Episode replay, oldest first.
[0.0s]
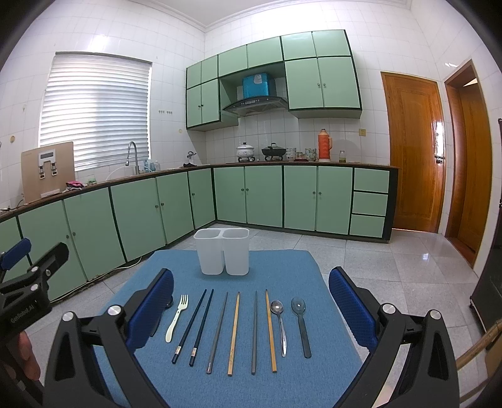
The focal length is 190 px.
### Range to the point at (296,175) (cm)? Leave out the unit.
192.4

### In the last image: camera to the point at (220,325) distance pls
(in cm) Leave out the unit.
35.5

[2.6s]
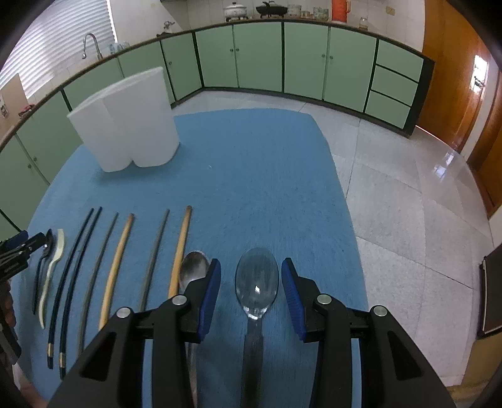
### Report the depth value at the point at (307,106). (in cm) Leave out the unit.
140.2

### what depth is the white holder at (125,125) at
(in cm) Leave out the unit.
17.7

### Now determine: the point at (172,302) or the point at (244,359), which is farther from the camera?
point at (244,359)

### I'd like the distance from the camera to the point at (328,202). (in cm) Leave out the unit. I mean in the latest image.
18.9

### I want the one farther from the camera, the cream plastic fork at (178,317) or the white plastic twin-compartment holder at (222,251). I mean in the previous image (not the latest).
white plastic twin-compartment holder

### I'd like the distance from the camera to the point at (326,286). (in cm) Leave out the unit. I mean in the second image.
13.9

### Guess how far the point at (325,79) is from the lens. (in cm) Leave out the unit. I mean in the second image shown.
119.0

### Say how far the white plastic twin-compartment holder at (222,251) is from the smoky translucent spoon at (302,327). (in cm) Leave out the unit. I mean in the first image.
29.4

